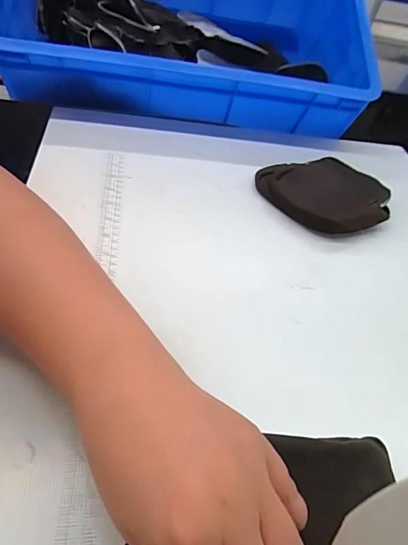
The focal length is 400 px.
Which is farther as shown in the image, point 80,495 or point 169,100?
point 169,100

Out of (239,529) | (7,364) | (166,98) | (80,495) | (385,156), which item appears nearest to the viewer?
(239,529)

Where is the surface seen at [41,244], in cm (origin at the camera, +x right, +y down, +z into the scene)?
(-10.8, -1.9, 26.5)

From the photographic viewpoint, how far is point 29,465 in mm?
243

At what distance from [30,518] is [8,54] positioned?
19.50 inches

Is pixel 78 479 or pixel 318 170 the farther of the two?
pixel 318 170

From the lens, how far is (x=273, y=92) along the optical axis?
54.9 centimetres

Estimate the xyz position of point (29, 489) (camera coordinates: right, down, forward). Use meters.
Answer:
(-0.102, 0.127, 0.234)

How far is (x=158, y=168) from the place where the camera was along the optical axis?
0.484m

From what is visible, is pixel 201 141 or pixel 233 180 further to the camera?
pixel 201 141

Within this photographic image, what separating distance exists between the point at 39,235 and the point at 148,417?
149 millimetres

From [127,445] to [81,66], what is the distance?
0.477m

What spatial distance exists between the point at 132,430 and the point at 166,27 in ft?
1.988

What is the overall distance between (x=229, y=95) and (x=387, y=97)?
487mm

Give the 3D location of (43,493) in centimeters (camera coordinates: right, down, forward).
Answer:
(-9.4, 12.9, 23.4)

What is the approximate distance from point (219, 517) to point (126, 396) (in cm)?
6.8

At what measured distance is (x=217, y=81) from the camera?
0.524 m

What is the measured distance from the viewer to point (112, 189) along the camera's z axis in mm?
440

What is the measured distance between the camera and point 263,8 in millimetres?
811

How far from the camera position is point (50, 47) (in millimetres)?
476

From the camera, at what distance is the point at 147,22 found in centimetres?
57.5

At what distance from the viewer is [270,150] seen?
577mm

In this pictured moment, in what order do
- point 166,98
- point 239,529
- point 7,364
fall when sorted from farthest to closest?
point 166,98, point 7,364, point 239,529
